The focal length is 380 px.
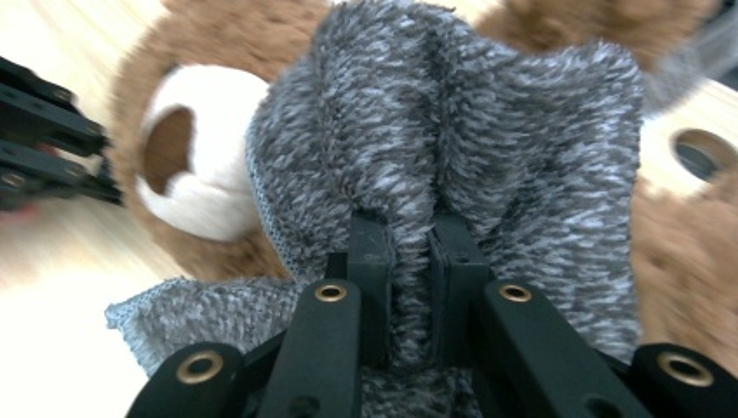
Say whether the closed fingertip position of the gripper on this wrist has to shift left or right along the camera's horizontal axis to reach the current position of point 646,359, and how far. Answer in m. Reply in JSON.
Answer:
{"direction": "right", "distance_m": 0.035}

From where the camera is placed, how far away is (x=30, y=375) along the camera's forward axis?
0.176 meters

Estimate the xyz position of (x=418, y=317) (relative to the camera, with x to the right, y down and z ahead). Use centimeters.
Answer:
(1.2, 2.6, 8.8)

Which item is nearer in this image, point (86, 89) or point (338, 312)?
point (338, 312)

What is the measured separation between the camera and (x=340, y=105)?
89mm

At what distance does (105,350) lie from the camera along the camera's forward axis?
0.601ft

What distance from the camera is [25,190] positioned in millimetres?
162

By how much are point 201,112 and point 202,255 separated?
0.061m

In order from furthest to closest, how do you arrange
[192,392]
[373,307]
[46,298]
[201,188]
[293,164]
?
[46,298] > [201,188] > [293,164] > [373,307] > [192,392]

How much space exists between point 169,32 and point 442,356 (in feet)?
0.522

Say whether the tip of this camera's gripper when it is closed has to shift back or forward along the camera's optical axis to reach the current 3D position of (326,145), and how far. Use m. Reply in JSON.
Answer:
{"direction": "back", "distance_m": 0.020}

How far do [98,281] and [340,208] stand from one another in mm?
175

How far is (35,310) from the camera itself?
0.624 feet

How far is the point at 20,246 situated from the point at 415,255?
23.3 centimetres

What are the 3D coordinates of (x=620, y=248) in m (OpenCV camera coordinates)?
(0.055, 0.009, 0.082)

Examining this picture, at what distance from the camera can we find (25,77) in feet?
0.604

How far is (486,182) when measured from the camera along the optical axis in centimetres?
8.8

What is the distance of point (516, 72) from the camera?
2.89 inches

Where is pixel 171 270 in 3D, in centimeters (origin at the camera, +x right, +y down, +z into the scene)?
(-10.7, 3.4, 20.4)

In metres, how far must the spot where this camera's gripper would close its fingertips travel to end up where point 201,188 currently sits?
0.078

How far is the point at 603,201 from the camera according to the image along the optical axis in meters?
0.081

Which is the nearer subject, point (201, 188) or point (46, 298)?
point (201, 188)

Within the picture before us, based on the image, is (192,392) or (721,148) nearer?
(192,392)

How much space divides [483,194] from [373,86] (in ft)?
0.119

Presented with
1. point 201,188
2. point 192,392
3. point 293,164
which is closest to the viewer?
point 192,392

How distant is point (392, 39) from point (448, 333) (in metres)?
0.067

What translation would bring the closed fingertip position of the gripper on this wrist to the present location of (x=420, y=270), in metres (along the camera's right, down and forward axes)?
(0.003, 0.008, -0.023)
